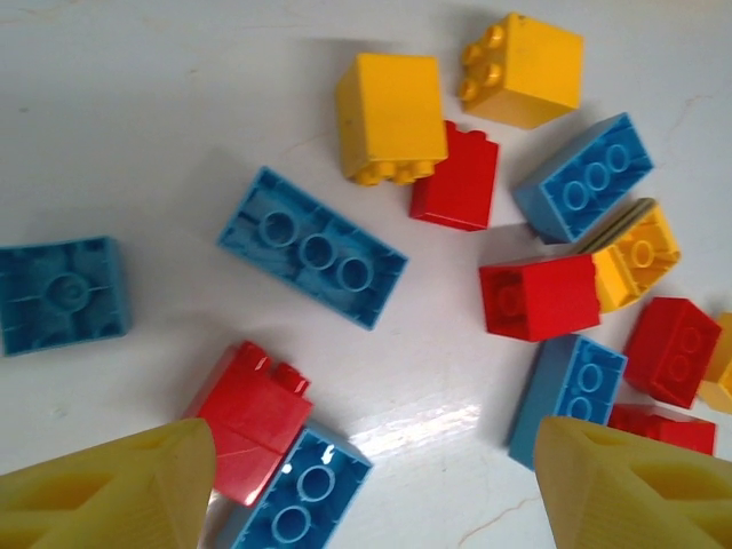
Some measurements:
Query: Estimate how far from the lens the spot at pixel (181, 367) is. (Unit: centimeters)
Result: 16.6 centimeters.
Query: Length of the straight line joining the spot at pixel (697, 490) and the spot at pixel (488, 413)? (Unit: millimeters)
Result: 148 millimeters.
